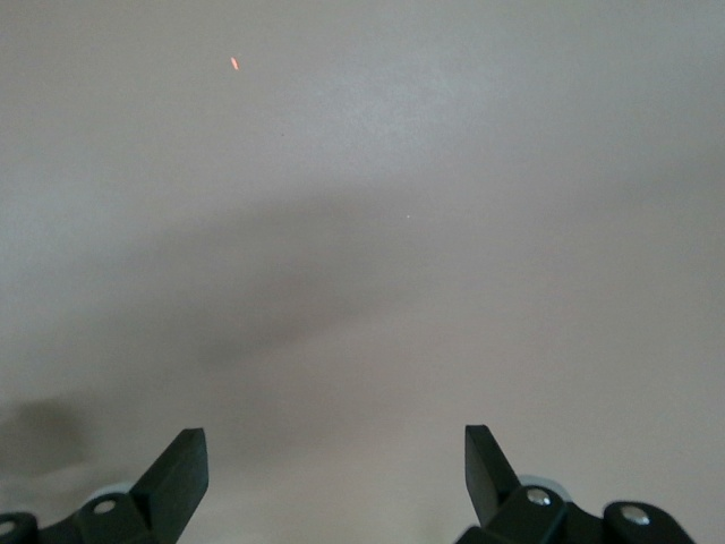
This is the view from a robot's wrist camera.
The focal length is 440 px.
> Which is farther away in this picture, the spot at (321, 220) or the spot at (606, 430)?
The spot at (606, 430)
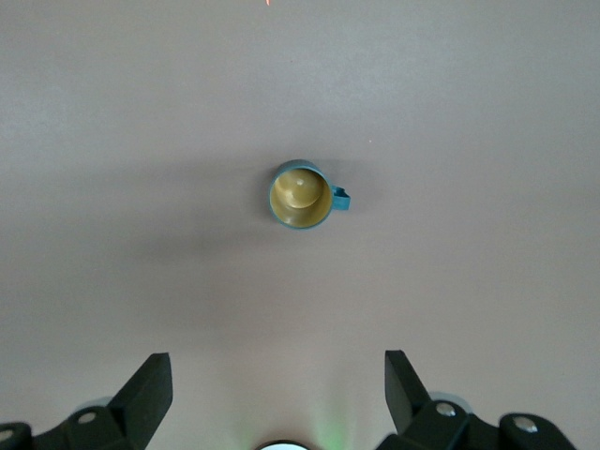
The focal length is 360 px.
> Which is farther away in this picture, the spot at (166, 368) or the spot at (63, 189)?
The spot at (63, 189)
